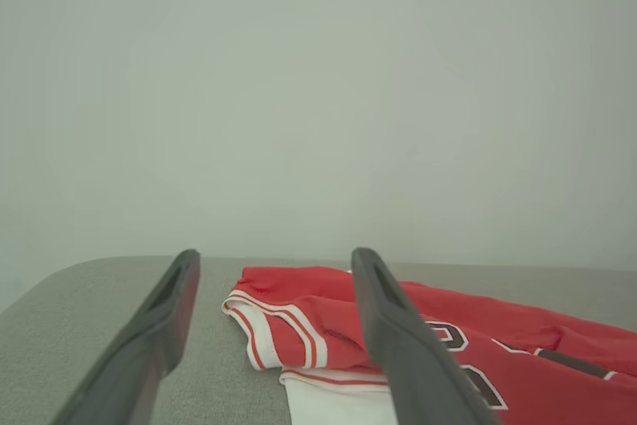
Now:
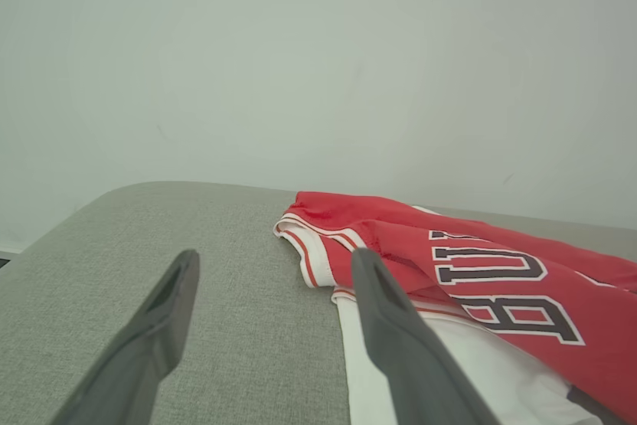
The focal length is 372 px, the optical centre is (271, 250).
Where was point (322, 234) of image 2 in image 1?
[267, 311]
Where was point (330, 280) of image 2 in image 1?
[276, 361]
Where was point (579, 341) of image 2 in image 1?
[503, 406]
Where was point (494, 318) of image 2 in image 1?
hidden
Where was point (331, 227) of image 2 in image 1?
[276, 301]
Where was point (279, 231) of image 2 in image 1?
[228, 309]
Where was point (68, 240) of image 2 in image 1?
[8, 338]
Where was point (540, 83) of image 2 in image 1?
[454, 145]
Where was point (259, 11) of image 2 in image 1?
[195, 93]
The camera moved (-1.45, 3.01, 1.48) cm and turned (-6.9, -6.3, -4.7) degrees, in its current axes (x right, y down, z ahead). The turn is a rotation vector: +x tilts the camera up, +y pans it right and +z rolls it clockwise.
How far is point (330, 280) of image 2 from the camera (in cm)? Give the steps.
Match in image 1: (276, 361)
Lens distortion: small
Without the rotation = (276, 361) rotated by (6.9, 6.3, 4.7) degrees = (309, 316)
Disparity in y = 316 - 280 = 36 px
Pixels from centre = 316 - 250 = 66 px
Depth = (focal length × move down - pixels from centre × move ahead) / disparity = (372 × 3.01 - 66 × 1.48) / 36 = (1119.72 - 97.68) / 36 = 1022.04 / 36 = 28.4 cm
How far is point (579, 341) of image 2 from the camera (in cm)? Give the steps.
Match in image 1: (503, 406)
Lens distortion: too large to triangulate
Depth ≈ 20.2 cm
